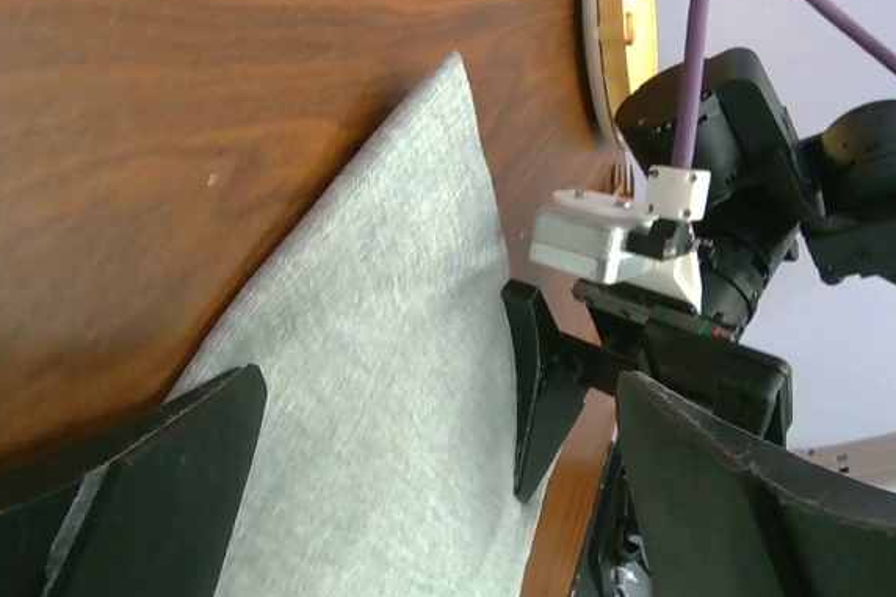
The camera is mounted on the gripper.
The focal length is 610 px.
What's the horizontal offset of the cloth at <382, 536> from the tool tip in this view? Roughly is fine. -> Maybe 2 cm left.
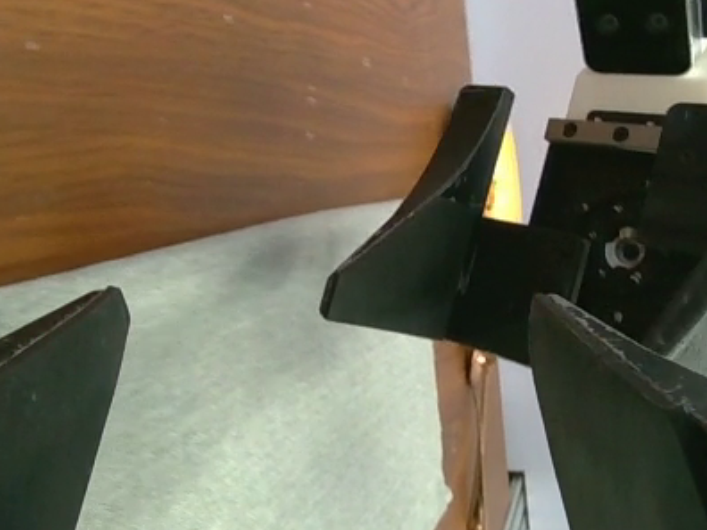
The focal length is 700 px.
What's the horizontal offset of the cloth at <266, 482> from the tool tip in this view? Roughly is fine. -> Maybe 3 cm left.
